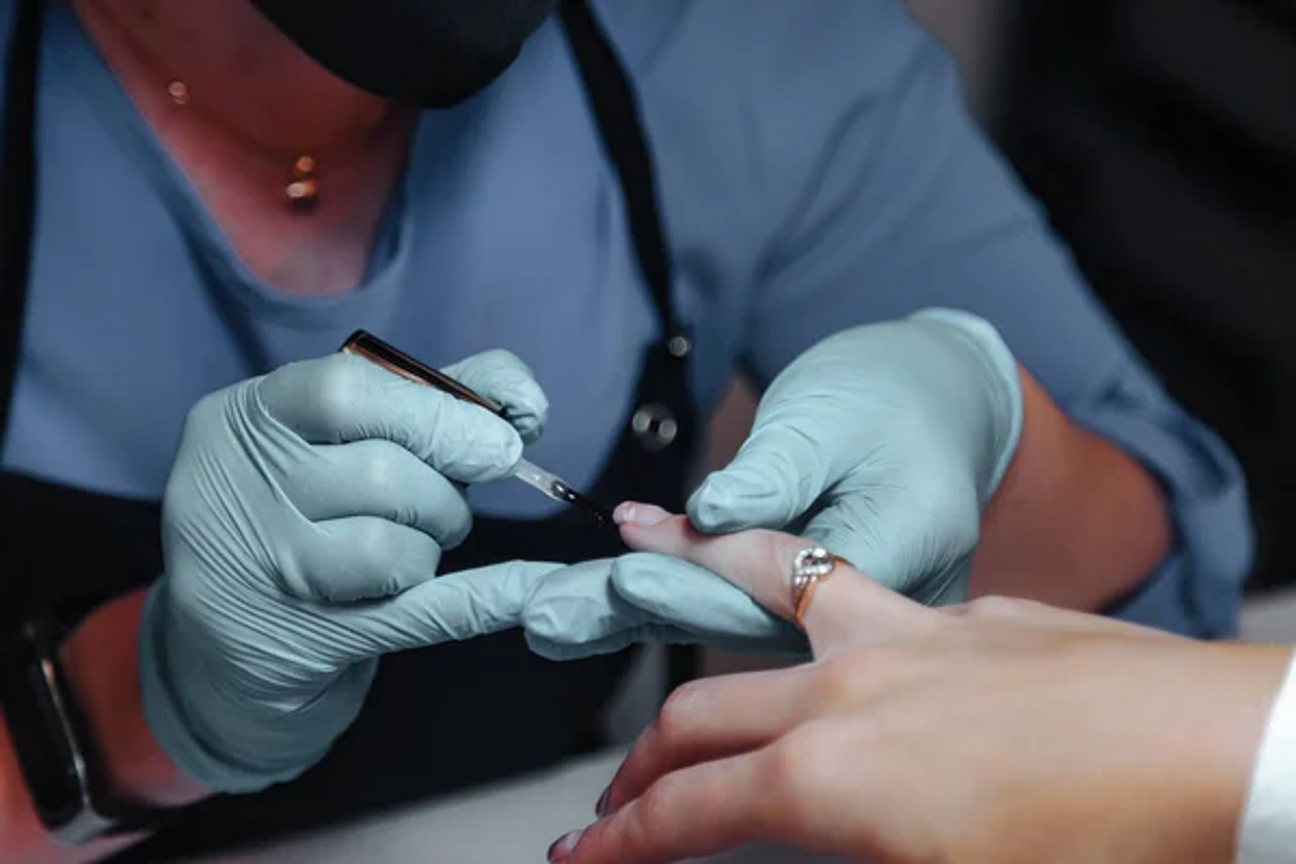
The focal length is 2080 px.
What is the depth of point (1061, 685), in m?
0.52
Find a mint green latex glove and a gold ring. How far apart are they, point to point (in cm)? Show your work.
Mint green latex glove: pixel (826, 482), depth ≈ 59.1 cm
Gold ring: pixel (811, 577), depth ≈ 55.1 cm
Gap across the image ≈ 2.5 cm
Depth gap = 59.1 − 55.1 = 4.0 cm
Total distance = √(gap across the image² + depth gap²) = √(2.5² + 4.0²) = 4.7 cm
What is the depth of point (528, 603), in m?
0.57
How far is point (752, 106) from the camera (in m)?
0.75
